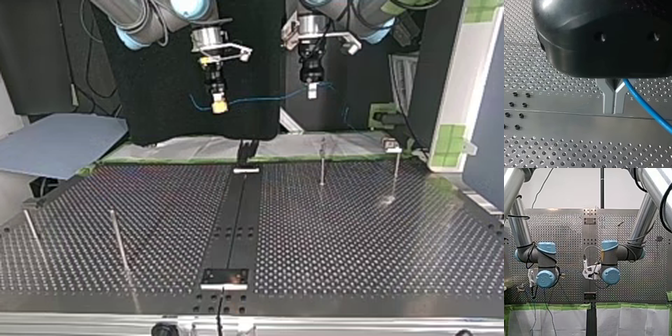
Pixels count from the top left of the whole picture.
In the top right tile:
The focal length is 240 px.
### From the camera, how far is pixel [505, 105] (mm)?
approx. 559 mm

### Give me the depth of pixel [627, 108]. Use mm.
approx. 552 mm

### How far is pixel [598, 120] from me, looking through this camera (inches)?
approx. 20.8 in

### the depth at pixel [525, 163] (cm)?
approx. 46.1 cm

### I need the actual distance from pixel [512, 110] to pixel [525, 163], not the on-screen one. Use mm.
approx. 138 mm

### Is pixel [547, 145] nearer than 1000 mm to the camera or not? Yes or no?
yes

